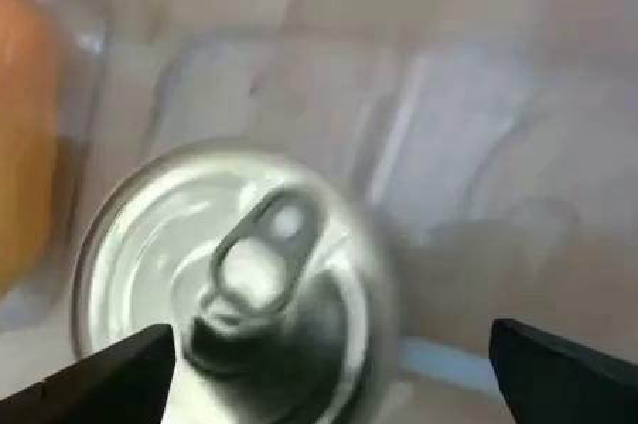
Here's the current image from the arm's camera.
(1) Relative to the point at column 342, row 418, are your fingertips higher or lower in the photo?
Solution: The fingertips are higher in the photo.
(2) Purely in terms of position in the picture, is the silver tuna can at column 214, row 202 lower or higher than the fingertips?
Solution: In the picture, the silver tuna can at column 214, row 202 appears higher than the fingertips.
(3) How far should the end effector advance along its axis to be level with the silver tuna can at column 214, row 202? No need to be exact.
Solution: The silver tuna can at column 214, row 202: 0.04 m.
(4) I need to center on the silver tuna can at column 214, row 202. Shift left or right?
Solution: Left for the silver tuna can at column 214, row 202.
